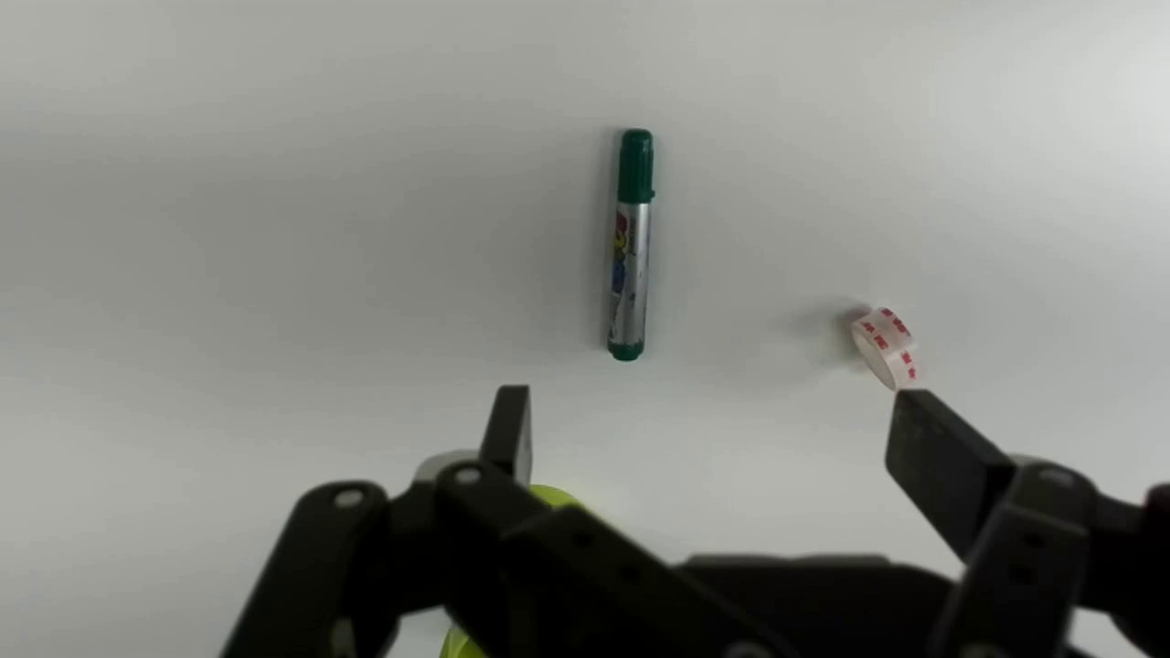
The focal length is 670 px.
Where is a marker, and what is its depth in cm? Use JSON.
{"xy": [635, 163], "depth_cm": 31.9}
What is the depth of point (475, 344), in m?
0.363
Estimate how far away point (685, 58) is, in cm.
31.5
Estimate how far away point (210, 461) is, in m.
0.373
